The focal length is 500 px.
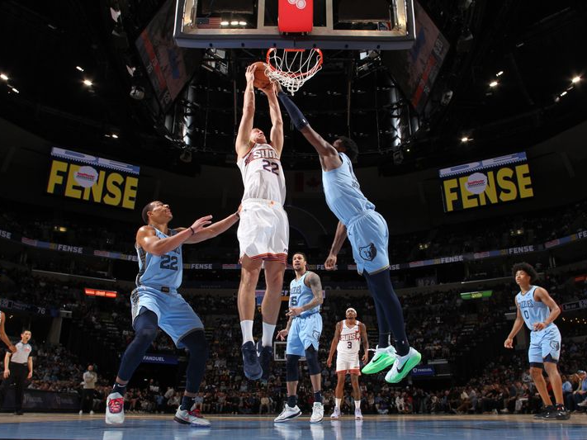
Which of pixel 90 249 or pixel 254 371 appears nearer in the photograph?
pixel 254 371

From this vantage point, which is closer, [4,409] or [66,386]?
[4,409]

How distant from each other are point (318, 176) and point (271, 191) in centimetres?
2904

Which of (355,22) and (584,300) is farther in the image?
(584,300)

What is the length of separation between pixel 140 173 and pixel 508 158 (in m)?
22.9

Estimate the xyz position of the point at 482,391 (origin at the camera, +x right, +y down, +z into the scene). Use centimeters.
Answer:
(763, 693, 2031)

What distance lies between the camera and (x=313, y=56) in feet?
57.4

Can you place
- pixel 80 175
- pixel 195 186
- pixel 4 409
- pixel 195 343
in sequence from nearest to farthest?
1. pixel 195 343
2. pixel 4 409
3. pixel 80 175
4. pixel 195 186

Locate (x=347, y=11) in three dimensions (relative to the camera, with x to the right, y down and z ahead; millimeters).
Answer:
(735, -2850, 6908)

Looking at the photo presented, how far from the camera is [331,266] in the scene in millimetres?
6297

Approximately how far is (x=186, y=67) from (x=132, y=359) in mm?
15778

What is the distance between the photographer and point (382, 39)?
6.47 m

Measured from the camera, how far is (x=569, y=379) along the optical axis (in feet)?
55.8

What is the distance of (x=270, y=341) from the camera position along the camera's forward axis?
201 inches

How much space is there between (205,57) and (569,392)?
19.0 meters

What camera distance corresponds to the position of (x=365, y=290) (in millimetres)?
35175

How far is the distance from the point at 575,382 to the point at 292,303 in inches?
474

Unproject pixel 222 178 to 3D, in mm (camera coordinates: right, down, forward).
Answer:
(-4854, -2821, 34545)

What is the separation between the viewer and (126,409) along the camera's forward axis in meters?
22.4

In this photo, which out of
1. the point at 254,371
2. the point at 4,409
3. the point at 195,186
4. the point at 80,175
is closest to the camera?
the point at 254,371

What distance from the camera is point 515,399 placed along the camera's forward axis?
1754 cm

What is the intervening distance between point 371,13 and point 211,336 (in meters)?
26.9

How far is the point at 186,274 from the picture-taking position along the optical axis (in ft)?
120
